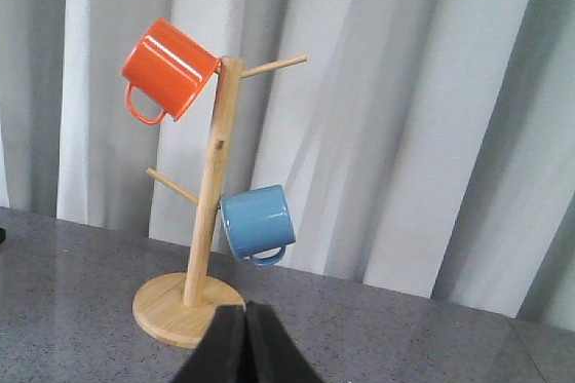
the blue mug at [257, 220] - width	68 mm
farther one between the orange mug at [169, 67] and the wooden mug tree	the wooden mug tree
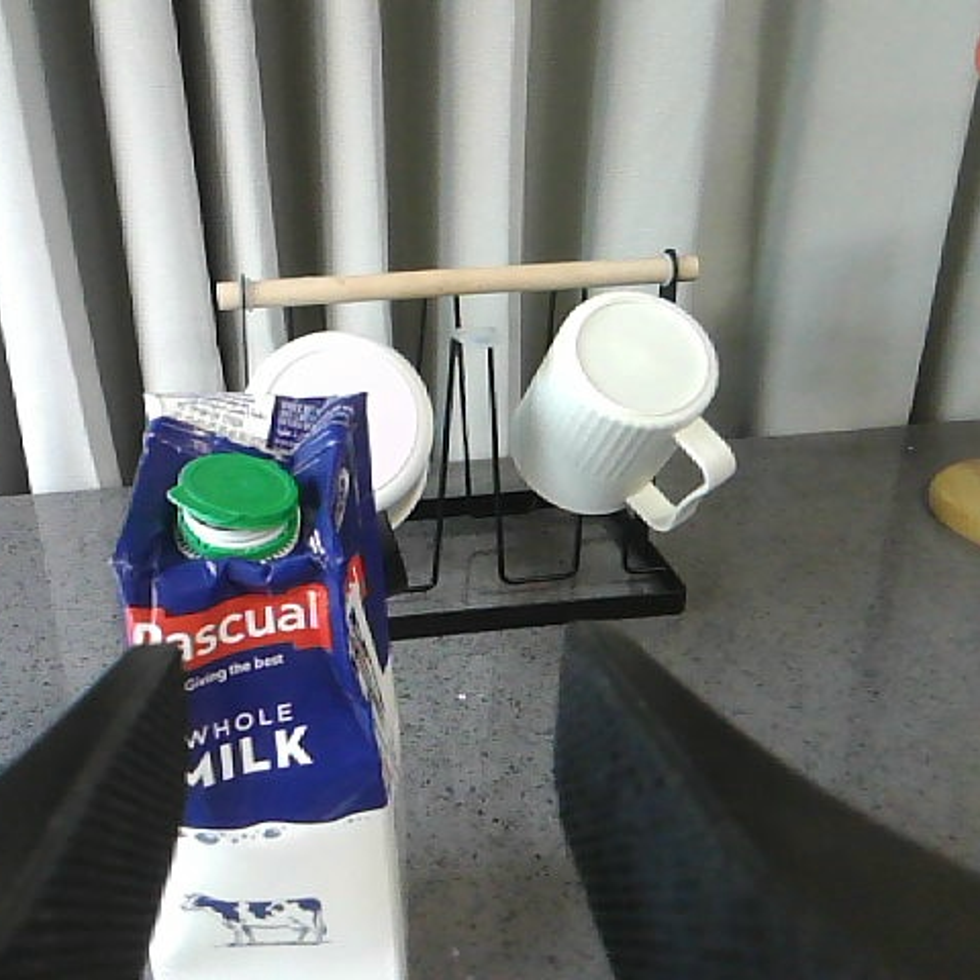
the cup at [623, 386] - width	99 mm
